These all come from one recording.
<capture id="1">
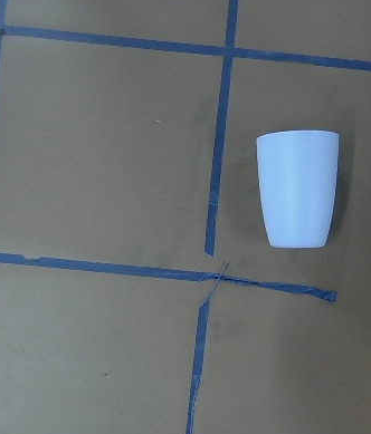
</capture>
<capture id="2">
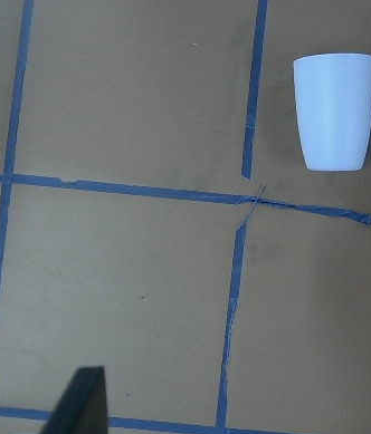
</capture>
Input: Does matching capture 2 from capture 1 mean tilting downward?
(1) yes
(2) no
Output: 1
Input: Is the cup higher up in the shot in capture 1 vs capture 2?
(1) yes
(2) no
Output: 2
